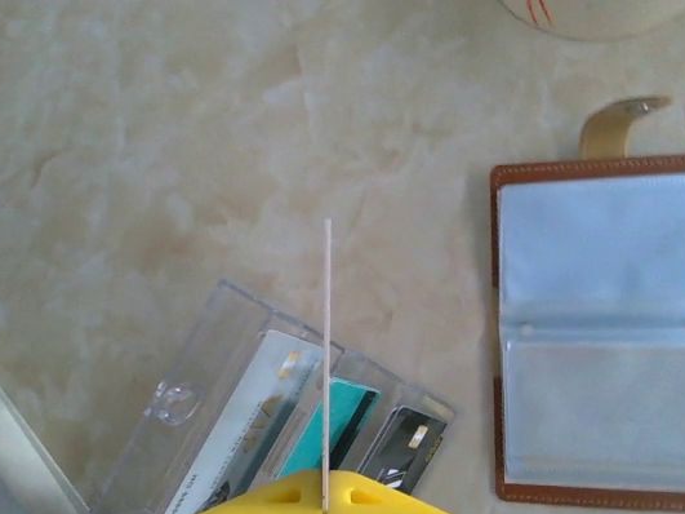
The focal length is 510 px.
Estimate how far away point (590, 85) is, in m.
0.252
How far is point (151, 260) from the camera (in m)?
0.296
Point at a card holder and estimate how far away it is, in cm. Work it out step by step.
Position in the image: (618, 388)
Opposite edges: (613, 104), (619, 507)
Apparent size = sqrt((619 - 613)^2 + (507 - 104)^2) = 403 px
Physical size: about 17.4 cm
Distance = focal length * physical size / apparent size = 510 * 17.4 / 403 = 22.0 cm
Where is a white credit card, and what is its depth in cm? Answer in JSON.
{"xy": [285, 360], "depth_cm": 19.2}
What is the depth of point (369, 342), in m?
0.263
